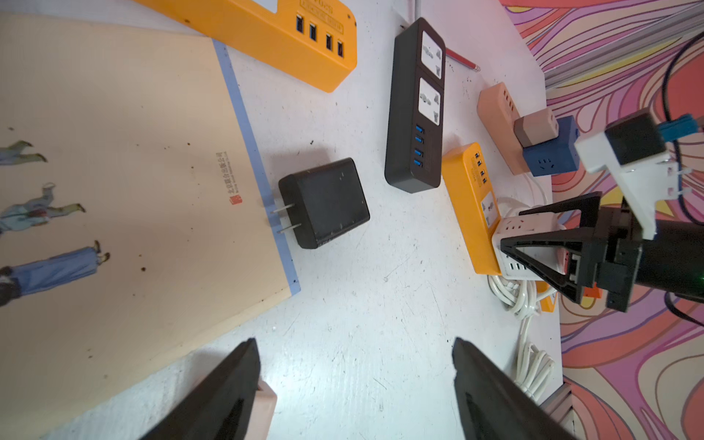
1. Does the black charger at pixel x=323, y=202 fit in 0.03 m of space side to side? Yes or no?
No.
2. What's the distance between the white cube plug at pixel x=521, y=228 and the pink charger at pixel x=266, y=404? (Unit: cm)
Roughly 29.2 cm.
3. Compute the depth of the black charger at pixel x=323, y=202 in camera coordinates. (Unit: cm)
Roughly 16.4 cm.
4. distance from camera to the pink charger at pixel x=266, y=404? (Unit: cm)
Roughly 13.2 cm.
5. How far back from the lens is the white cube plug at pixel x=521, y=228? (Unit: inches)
Roughly 11.0 in.
